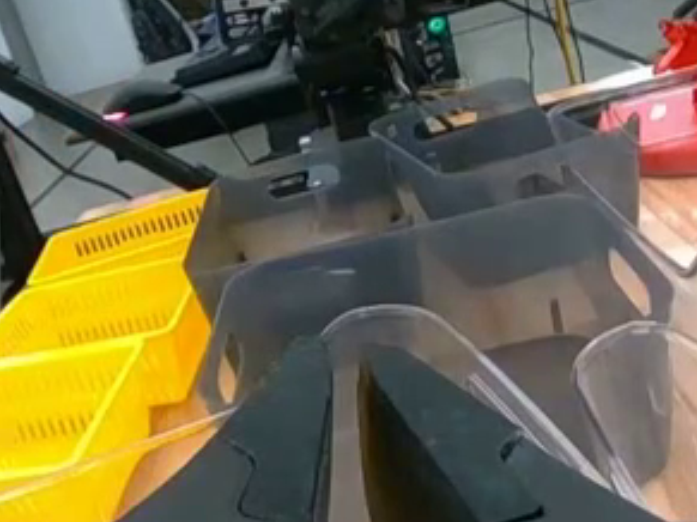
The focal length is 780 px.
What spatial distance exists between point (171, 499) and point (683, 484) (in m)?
0.312

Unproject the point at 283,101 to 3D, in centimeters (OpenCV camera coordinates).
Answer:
(-9.3, -22.5, 108.6)

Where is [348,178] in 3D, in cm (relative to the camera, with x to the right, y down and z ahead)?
(-0.1, -6.3, 59.4)

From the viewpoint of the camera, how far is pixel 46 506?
35.3 centimetres

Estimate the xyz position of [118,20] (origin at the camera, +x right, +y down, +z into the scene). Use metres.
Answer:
(-1.621, -1.695, 5.272)

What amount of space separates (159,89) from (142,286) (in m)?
0.617

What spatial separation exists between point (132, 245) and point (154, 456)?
0.296 meters

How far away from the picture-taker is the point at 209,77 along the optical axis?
45.80 inches

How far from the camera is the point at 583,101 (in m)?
0.772

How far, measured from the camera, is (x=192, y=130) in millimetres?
1097

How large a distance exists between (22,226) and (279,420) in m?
0.749

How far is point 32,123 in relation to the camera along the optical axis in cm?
80.3

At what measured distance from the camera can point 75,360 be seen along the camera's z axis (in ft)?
1.460

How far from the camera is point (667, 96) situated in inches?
26.84

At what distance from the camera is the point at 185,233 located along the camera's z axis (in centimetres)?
66.7

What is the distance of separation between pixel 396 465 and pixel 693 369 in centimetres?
34.3

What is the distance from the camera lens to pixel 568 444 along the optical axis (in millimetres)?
358

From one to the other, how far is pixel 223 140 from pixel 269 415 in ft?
3.565
